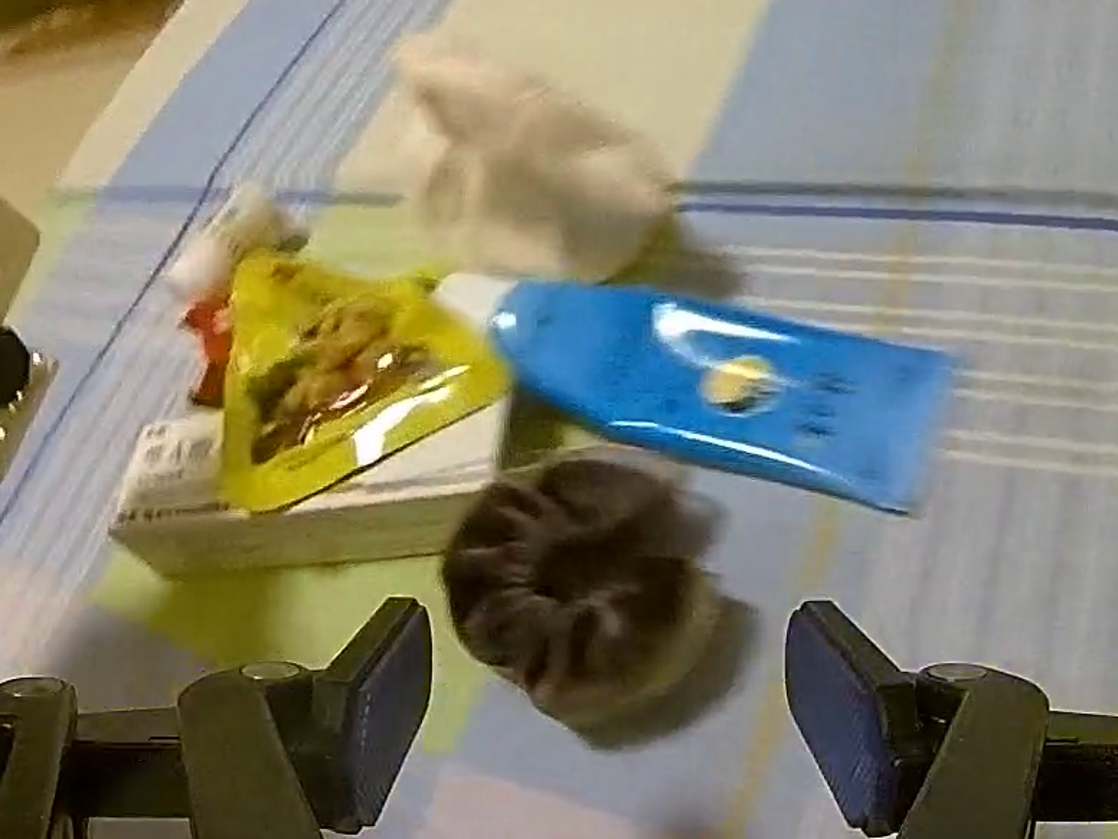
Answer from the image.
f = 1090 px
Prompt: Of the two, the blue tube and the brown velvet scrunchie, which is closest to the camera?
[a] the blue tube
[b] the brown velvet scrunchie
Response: [b] the brown velvet scrunchie

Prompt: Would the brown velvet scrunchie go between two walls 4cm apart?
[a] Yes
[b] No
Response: [b] No

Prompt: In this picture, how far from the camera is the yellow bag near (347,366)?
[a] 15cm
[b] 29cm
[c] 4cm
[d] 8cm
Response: [b] 29cm

